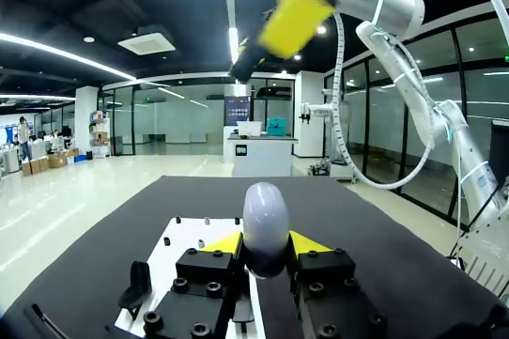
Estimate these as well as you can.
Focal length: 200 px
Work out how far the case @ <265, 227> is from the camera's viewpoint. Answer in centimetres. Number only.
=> 10
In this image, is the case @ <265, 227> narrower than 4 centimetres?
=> Yes.
